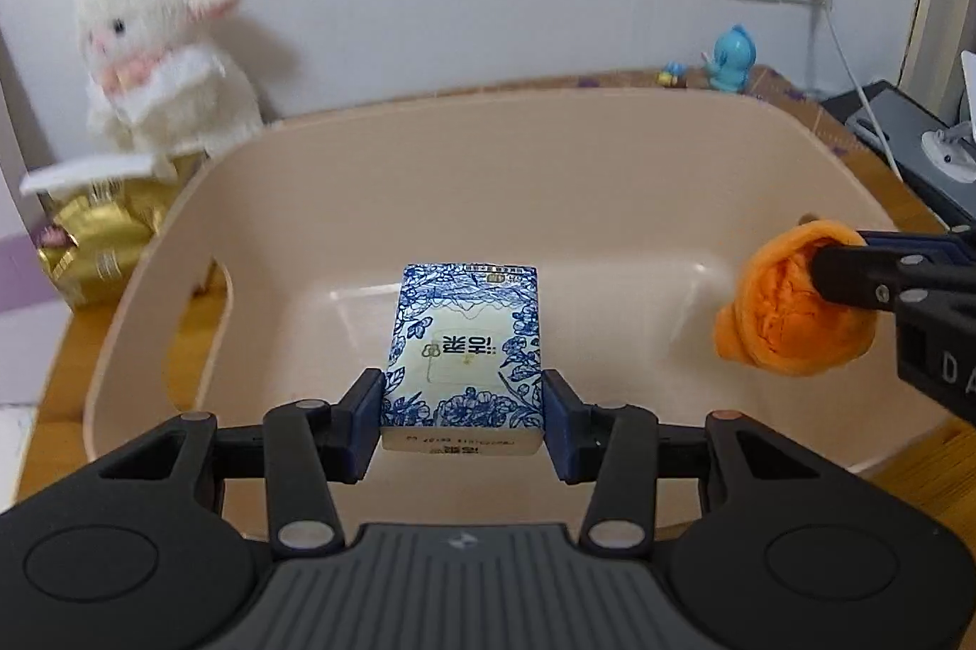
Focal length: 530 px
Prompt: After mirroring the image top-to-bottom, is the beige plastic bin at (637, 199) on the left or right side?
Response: right

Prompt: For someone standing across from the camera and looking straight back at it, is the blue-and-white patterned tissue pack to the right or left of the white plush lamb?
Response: left

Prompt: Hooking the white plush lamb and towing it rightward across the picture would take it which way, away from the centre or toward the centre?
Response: toward the centre

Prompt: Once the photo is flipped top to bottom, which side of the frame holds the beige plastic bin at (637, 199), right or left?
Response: right

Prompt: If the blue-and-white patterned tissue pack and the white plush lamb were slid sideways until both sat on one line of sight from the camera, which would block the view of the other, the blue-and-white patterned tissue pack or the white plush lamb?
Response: the blue-and-white patterned tissue pack

